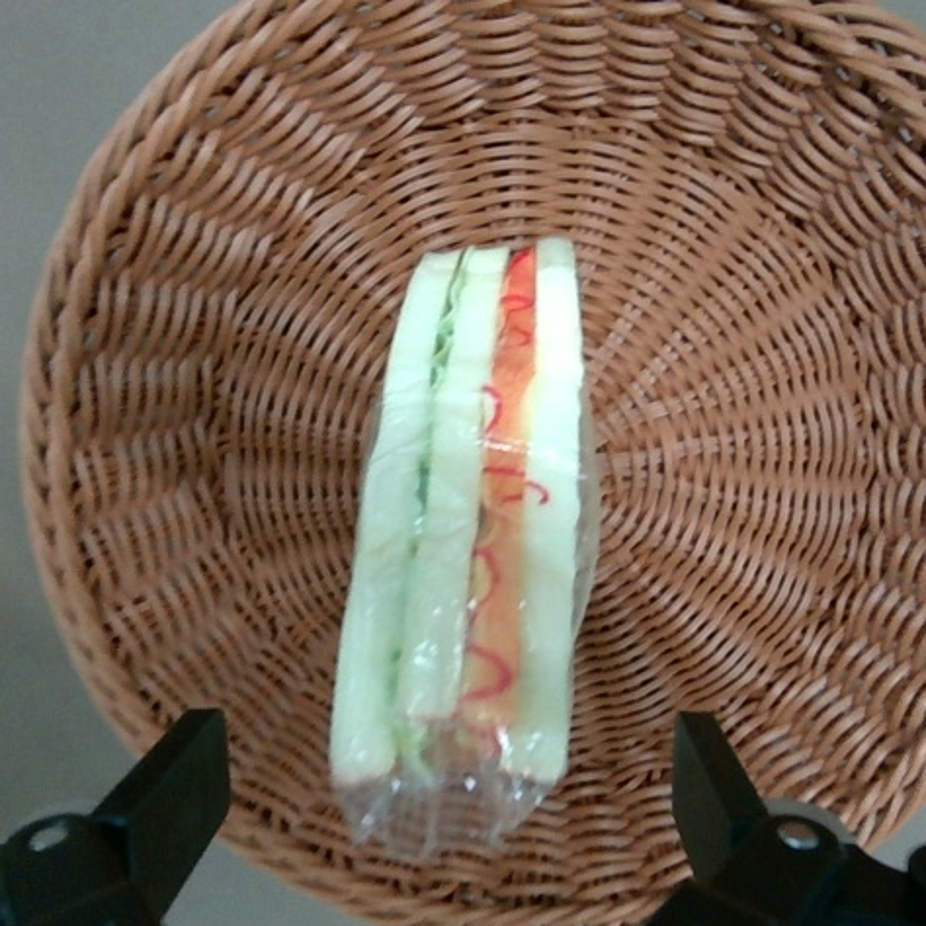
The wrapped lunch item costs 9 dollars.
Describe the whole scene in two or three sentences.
A sandwich in clear plastic wrap lies in a brown woven basket, seen from above. It has pale bread with green and orange-red layers between the slices. Two dark gripper fingers show at the bottom corners, and a plain grey surface is visible around the basket.
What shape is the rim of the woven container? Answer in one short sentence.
The rim is round.
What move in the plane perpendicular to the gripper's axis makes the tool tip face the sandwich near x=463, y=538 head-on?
Move the gripper 0.00 meters to the right and 0.04 meters up.
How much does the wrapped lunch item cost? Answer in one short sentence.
It costs 9 dollars.
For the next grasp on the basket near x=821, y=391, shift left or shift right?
The basket near x=821, y=391? right.
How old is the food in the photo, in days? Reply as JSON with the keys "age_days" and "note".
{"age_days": null, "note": "The photo can't show how old the food is."}
